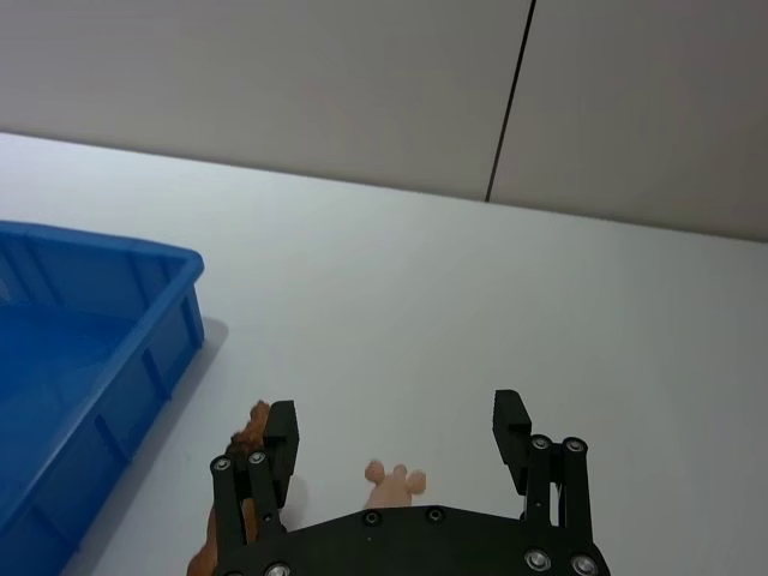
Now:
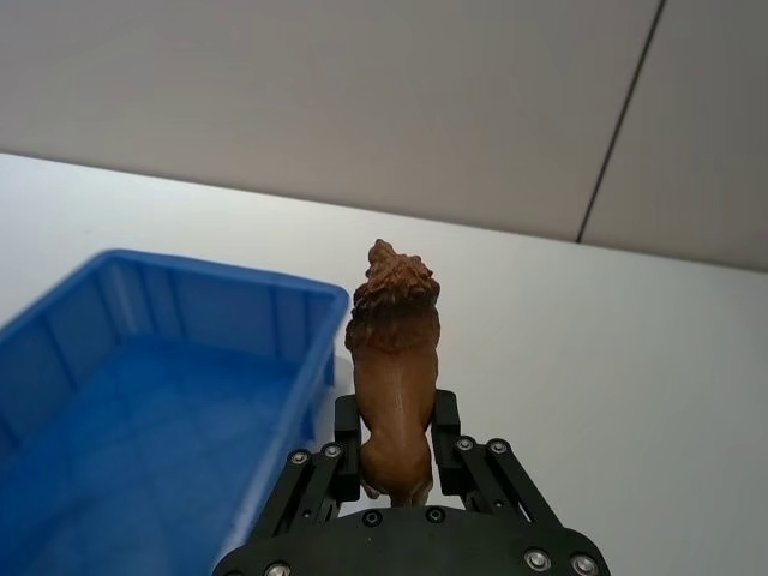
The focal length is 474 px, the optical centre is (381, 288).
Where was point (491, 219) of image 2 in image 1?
[400, 179]
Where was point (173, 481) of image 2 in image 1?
[23, 444]
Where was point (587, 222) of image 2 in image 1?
[493, 181]
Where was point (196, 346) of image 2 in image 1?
[71, 313]
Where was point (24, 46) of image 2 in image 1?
out of view
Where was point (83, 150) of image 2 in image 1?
out of view
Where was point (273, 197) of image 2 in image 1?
[181, 161]
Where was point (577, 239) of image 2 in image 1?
[486, 198]
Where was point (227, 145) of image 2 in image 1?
[130, 108]
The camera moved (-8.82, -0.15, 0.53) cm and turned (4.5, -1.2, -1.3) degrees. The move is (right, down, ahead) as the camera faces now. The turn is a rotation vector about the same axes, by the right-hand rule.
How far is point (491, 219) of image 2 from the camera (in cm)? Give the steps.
Match in image 1: (400, 179)
Lens distortion: small
With the camera's turn undone = (400, 179) rotated by (-4.5, 1.2, 1.3) degrees = (412, 218)
Disparity in x = 412 - 491 = -79 px
Pixels from centre = 412 - 381 = 31 px
Depth = (focal length * move right - pixels from centre * move ahead) / disparity = (474 * (-8.82) - 31 * 0.53) / (-79) = (-4180.68 - 16.43) / (-79) = -4197.11 / (-79) = 53.1 cm
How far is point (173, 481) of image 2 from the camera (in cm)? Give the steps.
Match in image 1: (23, 444)
Lens distortion: small
With the camera's turn undone = (23, 444) rotated by (-4.5, 1.2, 1.3) degrees = (25, 475)
Disparity in x = 25 - 173 = -148 px
Pixels from centre = 25 - 381 = -356 px
Depth = (focal length * move right - pixels from centre * move ahead) / disparity = (474 * (-8.82) - (-356) * 0.53) / (-148) = (-4180.68 - (-188.68)) / (-148) = -3992 / (-148) = 27.0 cm
